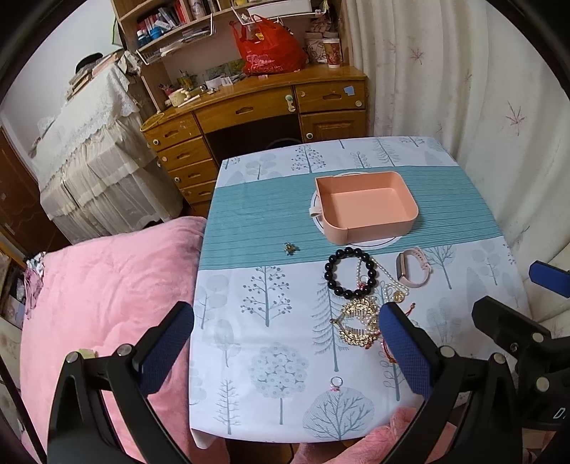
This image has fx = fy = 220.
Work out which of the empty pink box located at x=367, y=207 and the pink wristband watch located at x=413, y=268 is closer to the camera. the pink wristband watch
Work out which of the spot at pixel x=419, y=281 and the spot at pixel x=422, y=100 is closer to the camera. the spot at pixel x=419, y=281
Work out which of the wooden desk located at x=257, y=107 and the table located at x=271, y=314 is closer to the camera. the table
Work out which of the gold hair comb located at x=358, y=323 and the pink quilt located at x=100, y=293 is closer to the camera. the gold hair comb
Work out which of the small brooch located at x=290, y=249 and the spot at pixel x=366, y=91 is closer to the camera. the small brooch located at x=290, y=249
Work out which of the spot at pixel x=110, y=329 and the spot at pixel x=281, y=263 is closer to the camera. the spot at pixel x=281, y=263
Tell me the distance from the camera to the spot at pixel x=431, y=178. approx. 42 cm
